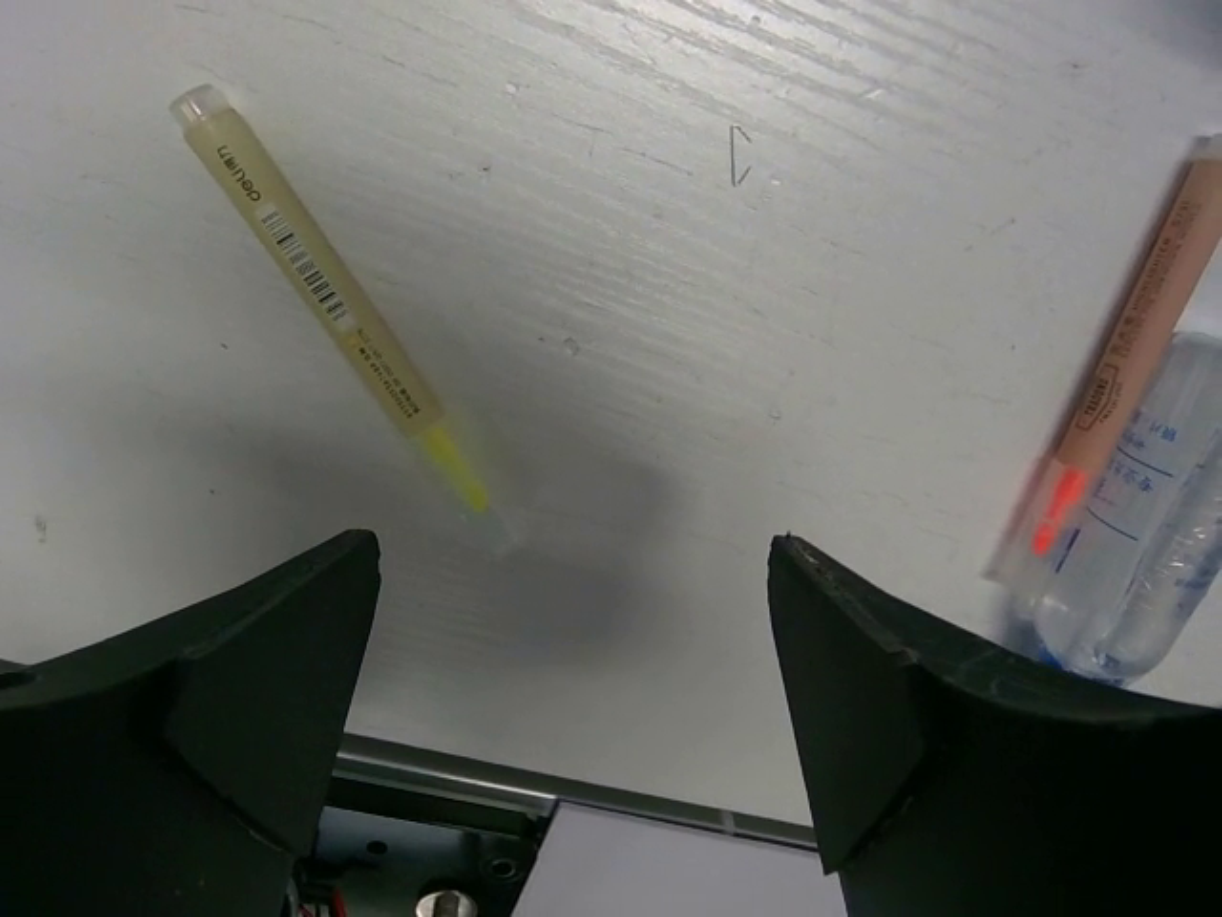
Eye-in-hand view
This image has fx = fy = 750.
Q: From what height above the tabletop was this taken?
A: roughly 6.8 inches
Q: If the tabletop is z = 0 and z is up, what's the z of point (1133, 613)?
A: roughly 1.0 inches
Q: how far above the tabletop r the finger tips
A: roughly 1.7 inches
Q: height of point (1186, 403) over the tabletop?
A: roughly 0.7 inches
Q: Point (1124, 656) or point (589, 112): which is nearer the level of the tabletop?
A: point (589, 112)
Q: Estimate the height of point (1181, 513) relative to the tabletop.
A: roughly 1.0 inches
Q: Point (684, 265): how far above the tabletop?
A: roughly 0.0 inches
